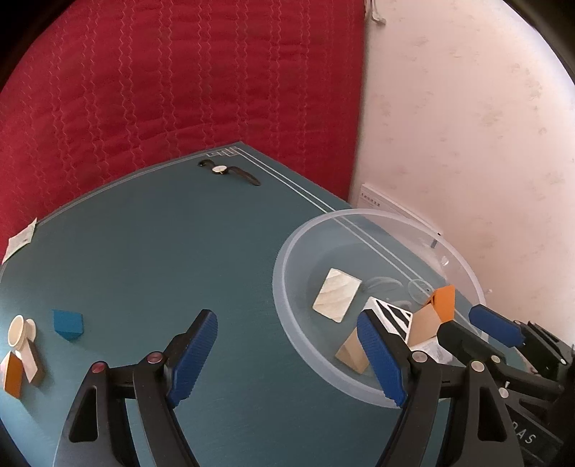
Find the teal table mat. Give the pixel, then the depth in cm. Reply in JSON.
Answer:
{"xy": [162, 252], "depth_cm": 24.5}

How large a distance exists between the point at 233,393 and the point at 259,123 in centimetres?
64.0

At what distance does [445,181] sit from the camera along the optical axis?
575 mm

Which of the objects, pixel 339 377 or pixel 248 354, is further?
pixel 248 354

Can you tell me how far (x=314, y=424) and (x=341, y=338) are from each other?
78mm

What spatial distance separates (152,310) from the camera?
0.609 ft

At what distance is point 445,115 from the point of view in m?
0.469

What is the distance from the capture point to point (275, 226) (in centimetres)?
29.1

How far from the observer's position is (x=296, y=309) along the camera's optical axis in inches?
6.90

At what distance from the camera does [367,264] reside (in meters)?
0.247

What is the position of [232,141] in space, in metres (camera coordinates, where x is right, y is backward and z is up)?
(-0.159, -0.554, 0.312)

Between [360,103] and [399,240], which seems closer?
[399,240]

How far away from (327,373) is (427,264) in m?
0.207

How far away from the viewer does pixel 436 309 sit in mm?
167

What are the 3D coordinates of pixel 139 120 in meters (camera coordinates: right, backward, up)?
(-0.364, -0.377, 0.323)

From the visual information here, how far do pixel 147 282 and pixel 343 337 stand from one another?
20.9cm

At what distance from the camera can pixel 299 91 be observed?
1.814 ft

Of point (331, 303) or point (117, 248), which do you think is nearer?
point (331, 303)
